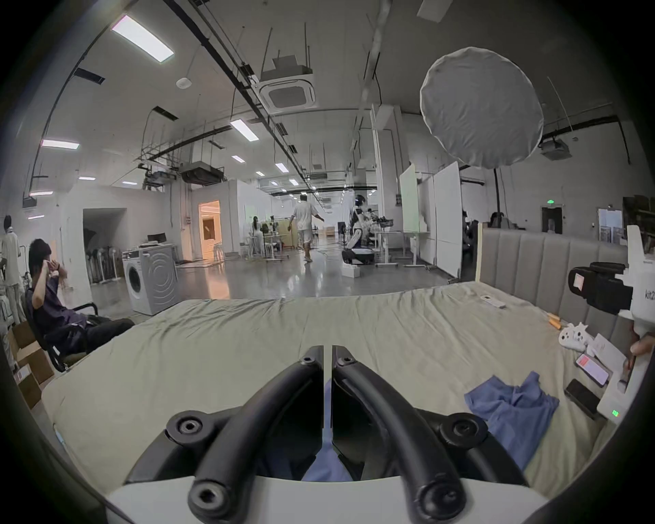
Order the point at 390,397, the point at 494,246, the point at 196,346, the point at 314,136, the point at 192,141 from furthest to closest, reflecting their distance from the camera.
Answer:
the point at 314,136 → the point at 192,141 → the point at 494,246 → the point at 196,346 → the point at 390,397

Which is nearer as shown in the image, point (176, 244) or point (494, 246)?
point (494, 246)

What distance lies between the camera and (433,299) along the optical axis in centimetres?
87.5

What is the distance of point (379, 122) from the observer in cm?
383.0

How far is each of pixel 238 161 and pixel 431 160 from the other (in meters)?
7.826

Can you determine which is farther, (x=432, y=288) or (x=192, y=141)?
(x=192, y=141)

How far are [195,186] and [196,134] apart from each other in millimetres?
2313

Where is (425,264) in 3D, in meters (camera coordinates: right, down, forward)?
(2.028, 0.039, 3.692)

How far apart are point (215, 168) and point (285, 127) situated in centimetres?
302.2

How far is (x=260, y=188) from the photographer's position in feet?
24.674

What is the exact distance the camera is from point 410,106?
4.753 meters

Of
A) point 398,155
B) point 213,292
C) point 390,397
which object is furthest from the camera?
point 398,155

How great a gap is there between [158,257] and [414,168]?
461.4cm

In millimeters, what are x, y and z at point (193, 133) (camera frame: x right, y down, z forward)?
(-4467, -4318, 4499)

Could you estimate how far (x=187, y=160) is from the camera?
538.1cm

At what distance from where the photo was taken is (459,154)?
39.03 inches

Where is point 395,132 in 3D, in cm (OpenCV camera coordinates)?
(224.6, -433.2, 528.4)

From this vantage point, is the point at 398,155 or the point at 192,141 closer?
the point at 192,141

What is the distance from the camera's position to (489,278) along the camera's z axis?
919mm

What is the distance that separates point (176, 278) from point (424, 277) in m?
3.760

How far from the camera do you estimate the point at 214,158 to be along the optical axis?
5874mm

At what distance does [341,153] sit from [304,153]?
1.608 m

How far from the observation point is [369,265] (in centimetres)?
411.6
